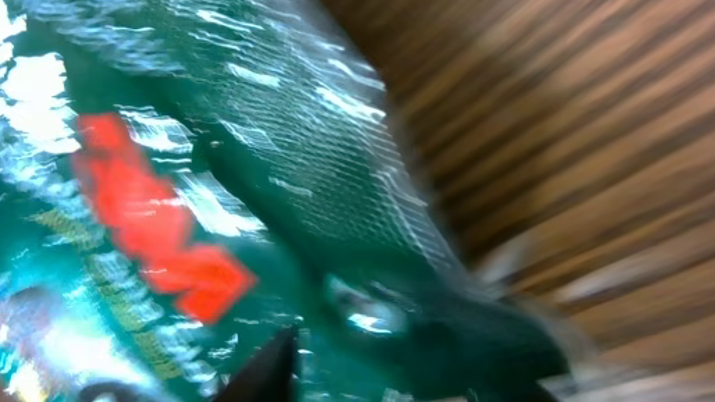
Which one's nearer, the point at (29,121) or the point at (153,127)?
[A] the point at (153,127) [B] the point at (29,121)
[A] the point at (153,127)
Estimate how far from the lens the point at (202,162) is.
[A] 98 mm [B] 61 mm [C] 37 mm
[A] 98 mm
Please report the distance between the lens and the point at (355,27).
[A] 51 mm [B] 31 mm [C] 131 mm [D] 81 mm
[D] 81 mm
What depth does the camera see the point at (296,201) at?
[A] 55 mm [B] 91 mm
[B] 91 mm
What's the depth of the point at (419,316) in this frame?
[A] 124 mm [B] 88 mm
[B] 88 mm
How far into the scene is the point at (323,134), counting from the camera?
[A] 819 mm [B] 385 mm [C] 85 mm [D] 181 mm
[C] 85 mm
